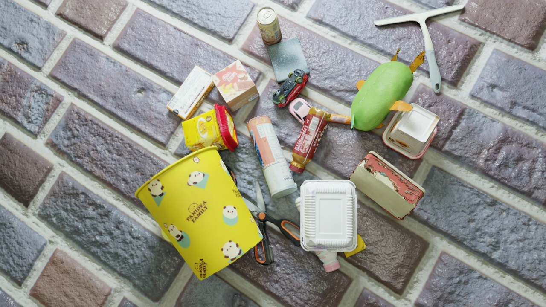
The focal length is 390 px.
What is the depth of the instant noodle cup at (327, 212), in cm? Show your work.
Opposite edges: (327, 180), (327, 251)
Physical size ≈ 16.9 cm
Size in the image = 251 − 180 = 71 px
Depth = focal length × physical size ÷ size in the image = 390 × 16.9 ÷ 71 = 92.8 cm
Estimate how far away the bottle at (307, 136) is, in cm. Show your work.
Opposite edges: (320, 109), (293, 171)
Physical size ≈ 17.6 cm
Size in the image = √((320 − 293)² + (171 − 109)²) = 68 px
Depth = focal length × physical size ÷ size in the image = 390 × 17.6 ÷ 68 = 100.9 cm
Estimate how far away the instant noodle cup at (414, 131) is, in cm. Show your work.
Opposite edges: (423, 108), (399, 152)
Physical size ≈ 12.7 cm
Size in the image = √((423 − 399)² + (152 − 108)²) = 50 px
Depth = focal length × physical size ÷ size in the image = 390 × 12.7 ÷ 50 = 99.1 cm
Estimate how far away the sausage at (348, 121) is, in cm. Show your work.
Opposite edges: (329, 117), (383, 125)
Physical size ≈ 14.8 cm
Size in the image = √((383 − 329)² + (125 − 117)²) = 55 px
Depth = focal length × physical size ÷ size in the image = 390 × 14.8 ÷ 55 = 104.9 cm
